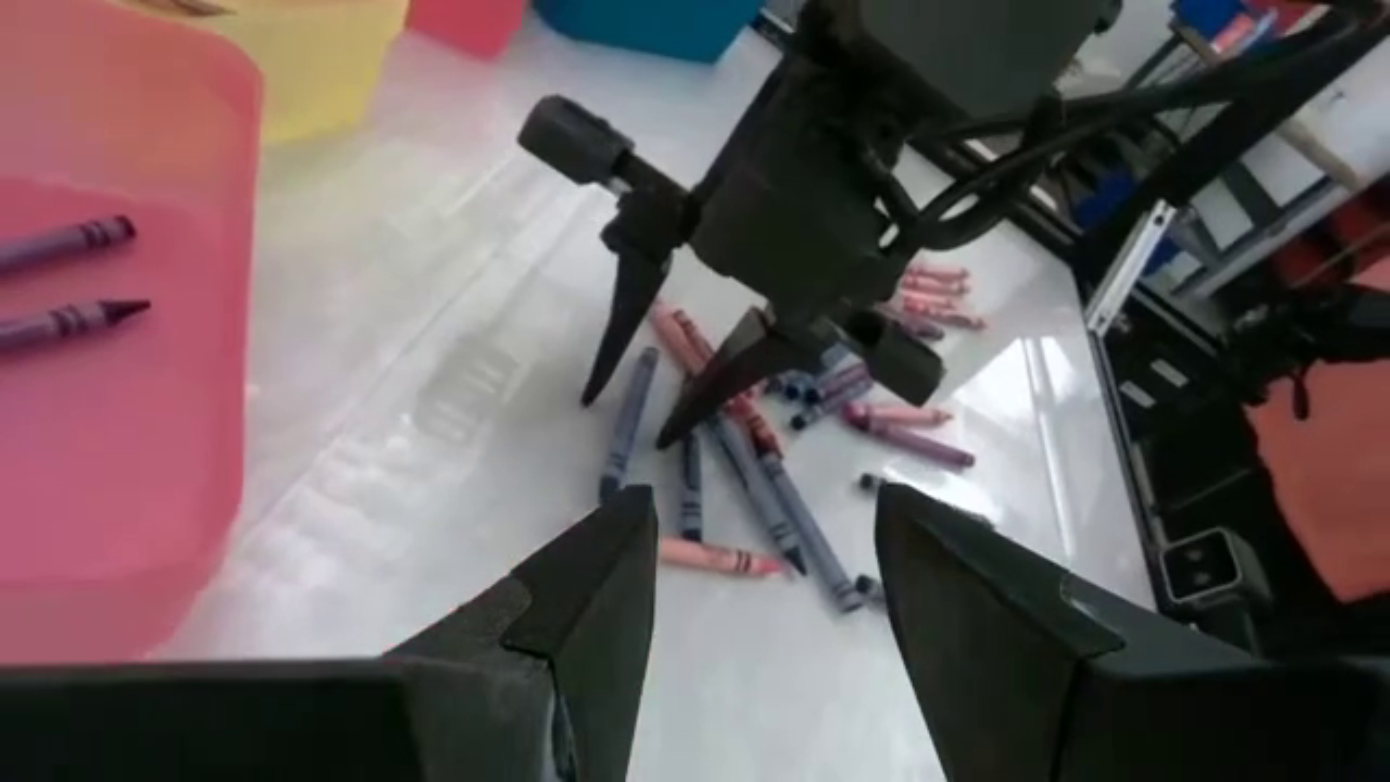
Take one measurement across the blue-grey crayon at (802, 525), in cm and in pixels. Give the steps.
True size ≈ 8.2 cm
Edges: (762, 455), (851, 609)
Size in pixels = √((851 - 762)² + (609 - 455)²) = 178 px
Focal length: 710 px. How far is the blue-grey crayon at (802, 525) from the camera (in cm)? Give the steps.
Distance from the camera = focal length · true size / size in pixels = 710 · 8.2 / 178 = 32.7 cm
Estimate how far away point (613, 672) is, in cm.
7.8
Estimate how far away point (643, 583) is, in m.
0.092
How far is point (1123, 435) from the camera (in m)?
0.636
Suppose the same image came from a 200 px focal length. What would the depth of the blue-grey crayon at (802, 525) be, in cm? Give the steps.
Distance from the camera = focal length · true size / size in pixels = 200 · 8.2 / 178 = 9.2 cm
